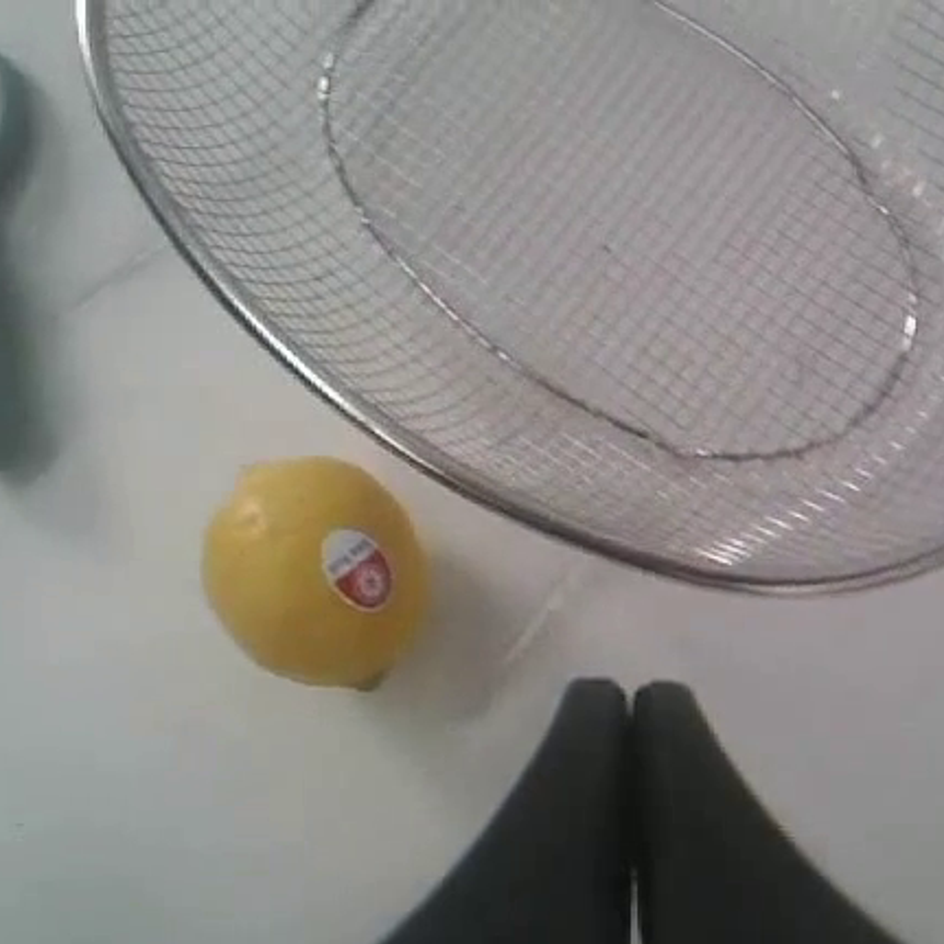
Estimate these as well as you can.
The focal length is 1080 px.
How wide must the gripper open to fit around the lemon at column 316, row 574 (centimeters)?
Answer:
6.1 cm
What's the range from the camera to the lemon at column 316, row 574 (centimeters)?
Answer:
27.1 cm
